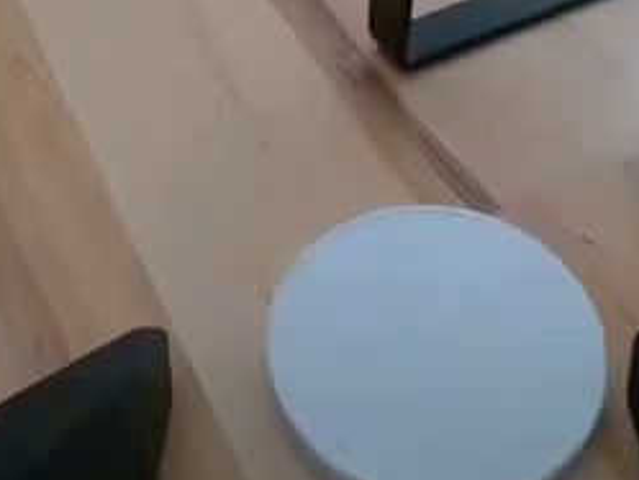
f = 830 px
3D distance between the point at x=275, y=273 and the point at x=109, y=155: 0.037 m
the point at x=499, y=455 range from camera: 0.104 m
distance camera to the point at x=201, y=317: 0.121 m
